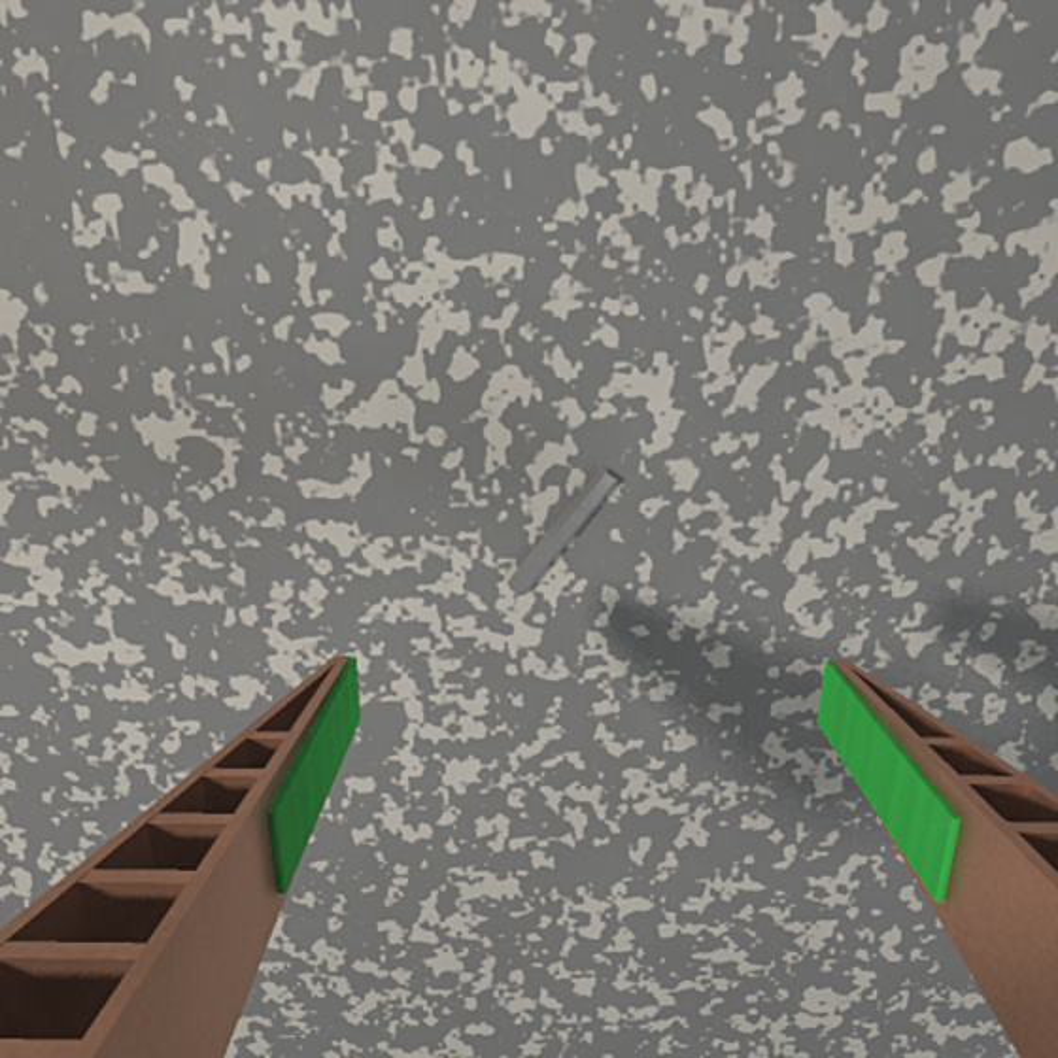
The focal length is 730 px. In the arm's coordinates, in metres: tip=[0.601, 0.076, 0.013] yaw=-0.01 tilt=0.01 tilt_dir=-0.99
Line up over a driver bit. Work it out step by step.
Driver bit: at (562, 531)
Going straight down, the gripper lands at: (567, 534)
Error right in the picture ~ -0.002 m
Error up in the picture ~ 0.000 m
Picture right, in the arm's axes = (cos(yaw), sin(yaw)) = (cos(-0.01), sin(-0.01)) = (1.000, -0.010)
Picture up, in the arm's axes = (-sin(yaw), cos(yaw)) = (0.010, 1.000)
Move = error right * picture right + error up * picture up = -0.002 * (1.000, -0.010) + 0.000 * (0.010, 1.000) = (-0.002, 0.000) m
New position = tip + move = (0.601, 0.076) + (-0.002, 0.000) = (0.599, 0.076) m
Length of the move = sqrt((-0.002)**2 + 0.000**2) = 0.002 m
Already lined up (within 0.02 m)? 0.002 < 0.02, so yes
